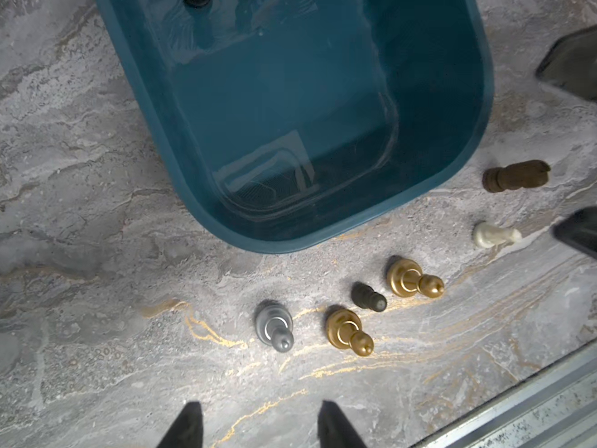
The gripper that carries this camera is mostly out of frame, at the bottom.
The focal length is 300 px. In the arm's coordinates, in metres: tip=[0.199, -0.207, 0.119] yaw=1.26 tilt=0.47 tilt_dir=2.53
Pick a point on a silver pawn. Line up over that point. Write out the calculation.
Silver pawn: at (274, 325)
Spot straight below the gripper: (239, 325)
Error right in the picture ≈ 0.021 m
Error up in the picture ≈ 0.005 m
Picture right, in the arm's axes = (cos(yaw), sin(yaw)) = (cos(1.26), sin(1.26)) = (0.306, 0.952)
Picture up, in the arm's axes = (-sin(yaw), cos(yaw)) = (-0.952, 0.306)
Move = error right × picture right + error up × picture up = 0.021 × (0.306, 0.952) + 0.005 × (-0.952, 0.306) = (0.002, 0.022) m
Goal = tip + move = (0.199, -0.207) + (0.002, 0.022) = (0.201, -0.185) m
Distance to move = √(0.002² + 0.022²) = 0.022 m
Already lined up (within 0.02 m)? 0.022 ≥ 0.02, so no
